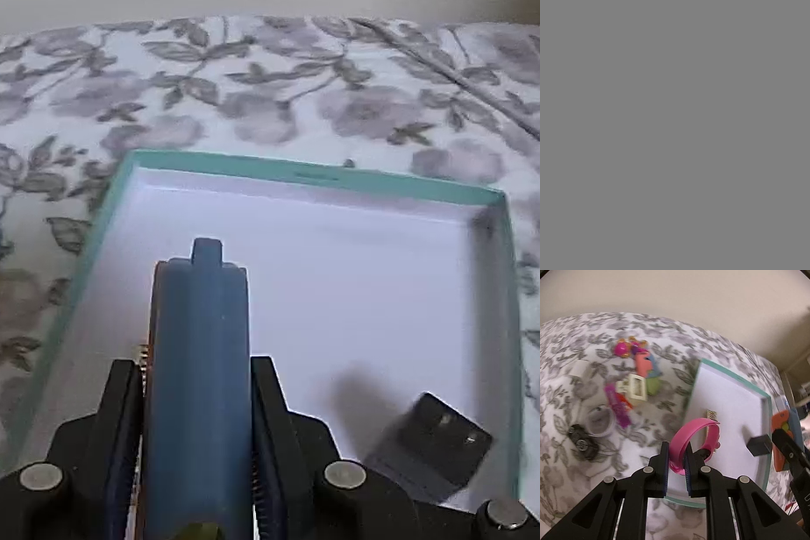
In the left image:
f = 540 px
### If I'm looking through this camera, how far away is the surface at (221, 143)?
14.3 inches

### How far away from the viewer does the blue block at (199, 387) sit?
4.0 inches

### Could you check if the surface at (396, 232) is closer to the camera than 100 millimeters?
no

